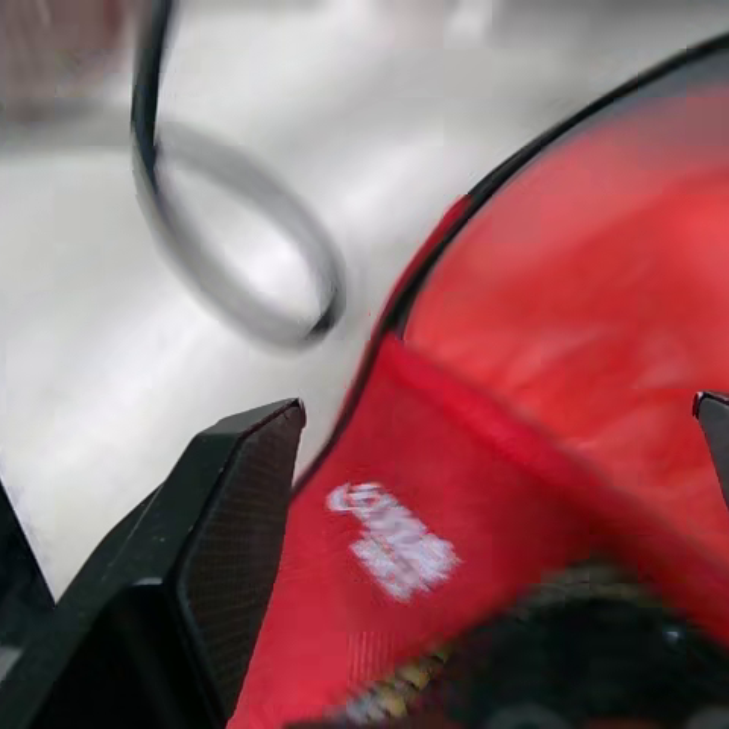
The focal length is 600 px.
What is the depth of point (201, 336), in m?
0.252
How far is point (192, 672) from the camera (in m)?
0.063
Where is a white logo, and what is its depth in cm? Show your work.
Pixel: (391, 539)
Edge pixels: (363, 566), (409, 510)
Span in pixels = sqrt((409 - 363)^2 + (566 - 510)^2) = 72 px
Actual span ≈ 1.7 cm
Depth = focal length * actual span / span in pixels = 600 * 1.7 / 72 = 14.2 cm
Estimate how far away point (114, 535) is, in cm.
6.4
